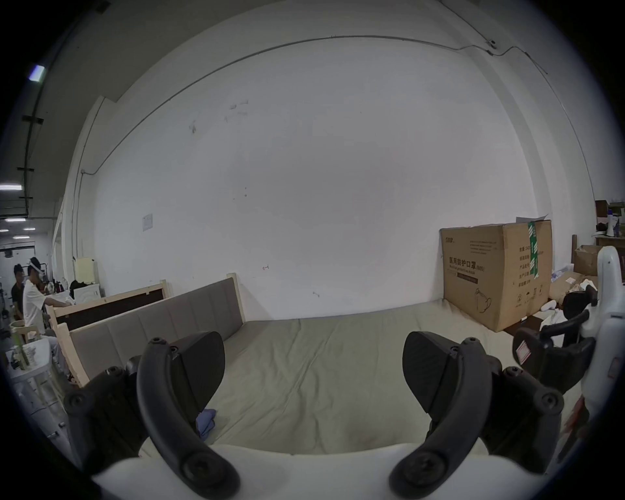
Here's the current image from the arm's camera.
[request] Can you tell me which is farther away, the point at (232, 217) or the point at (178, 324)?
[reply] the point at (232, 217)
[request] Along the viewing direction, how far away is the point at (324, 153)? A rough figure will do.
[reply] 1.17 meters
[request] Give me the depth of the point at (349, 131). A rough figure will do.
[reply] 1.13 meters
